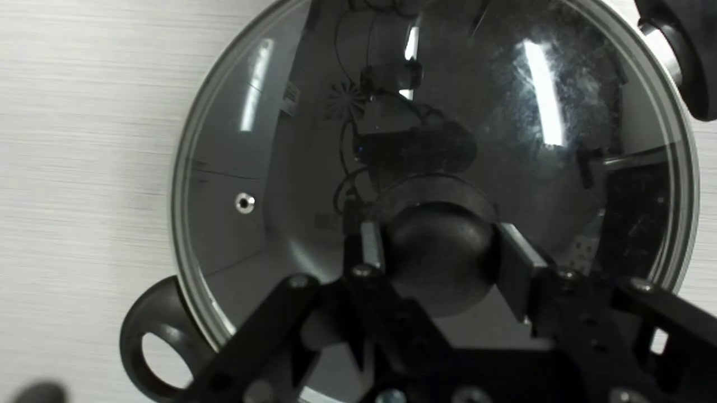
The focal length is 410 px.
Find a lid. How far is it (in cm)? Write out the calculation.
Position in the image: (382, 104)
Opposite edges: (173, 183), (684, 117)
Apparent size = √((684 - 173)² + (183 - 117)²) = 515 px
True size ≈ 23.9 cm
Depth = focal length × true size / apparent size = 410 × 23.9 / 515 = 19.0 cm
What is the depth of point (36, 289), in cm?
35.4
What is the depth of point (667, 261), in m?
0.199
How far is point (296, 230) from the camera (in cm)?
20.8
